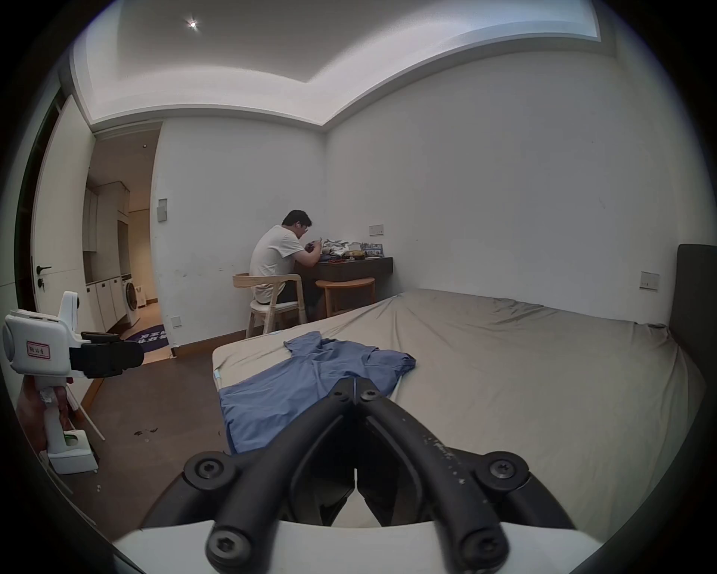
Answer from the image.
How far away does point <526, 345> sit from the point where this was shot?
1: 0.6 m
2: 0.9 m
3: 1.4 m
1
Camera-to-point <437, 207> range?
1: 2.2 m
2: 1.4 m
2
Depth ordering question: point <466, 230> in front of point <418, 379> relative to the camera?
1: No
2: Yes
1
